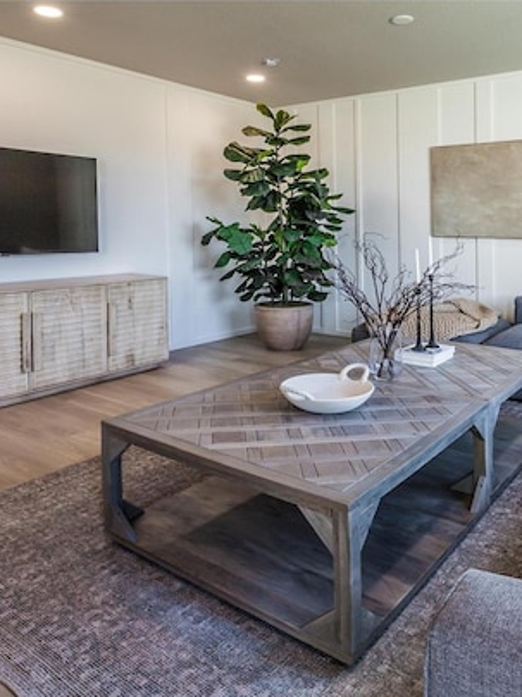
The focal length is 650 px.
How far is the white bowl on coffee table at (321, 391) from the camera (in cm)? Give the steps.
Endpoints: (285, 399), (372, 381)
Real size: about 32.7 cm
Size in the image = sqrt((372 - 285)^2 + (399 - 381)^2) = 89 px
Distance from the camera = focal length * real size / size in the image = 650 * 32.7 / 89 = 238.8 cm
